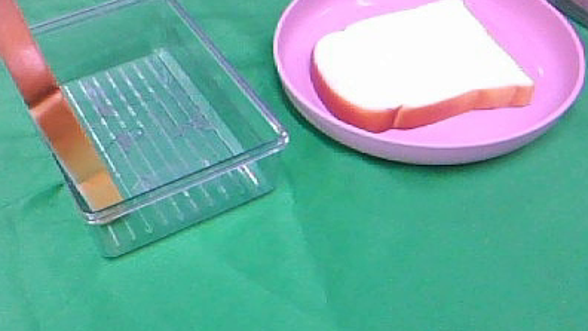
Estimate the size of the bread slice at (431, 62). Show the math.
True span: about 13.2 cm
Opposite edges: (315, 86), (501, 48)
Apparent span = sqrt((501 - 315)^2 + (86 - 48)^2) = 190 px
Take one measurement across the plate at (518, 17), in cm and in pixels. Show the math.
True span: about 20.7 cm
Opposite edges: (275, 61), (584, 61)
Apparent span = 584 - 275 = 309 px
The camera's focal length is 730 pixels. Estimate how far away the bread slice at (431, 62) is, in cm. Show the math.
Depth = focal length * true span / apparent span = 730 * 13.2 / 190 = 50.7 cm
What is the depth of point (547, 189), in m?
0.46
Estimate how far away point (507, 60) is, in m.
0.51
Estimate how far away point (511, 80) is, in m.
0.49
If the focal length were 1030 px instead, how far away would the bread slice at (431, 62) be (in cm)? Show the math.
Depth = focal length * true span / apparent span = 1030 * 13.2 / 190 = 71.6 cm
